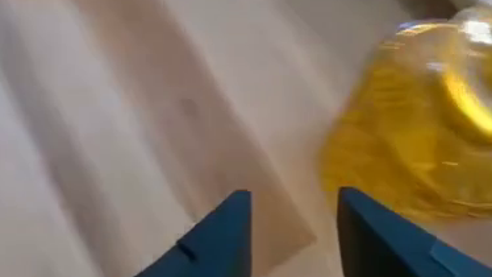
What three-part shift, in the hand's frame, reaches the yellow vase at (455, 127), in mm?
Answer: right: 47 mm, up: 15 mm, forward: 19 mm
